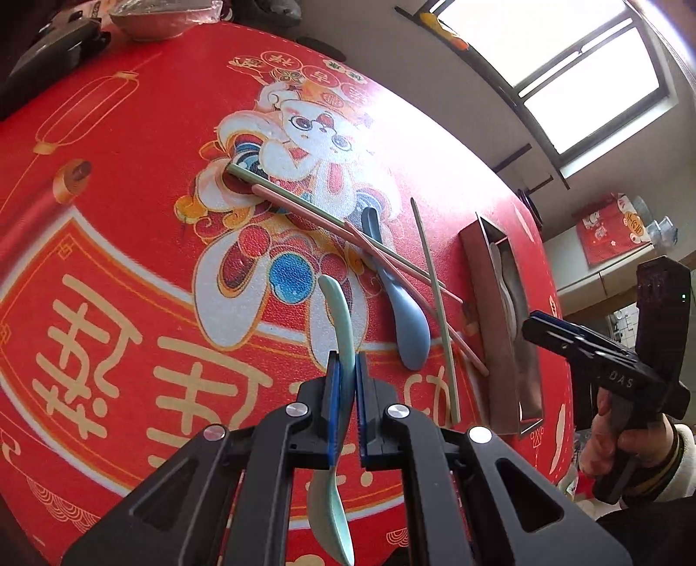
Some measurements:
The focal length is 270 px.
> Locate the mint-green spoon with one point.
column 342, row 314
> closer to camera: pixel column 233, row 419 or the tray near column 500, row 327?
That would be pixel column 233, row 419.
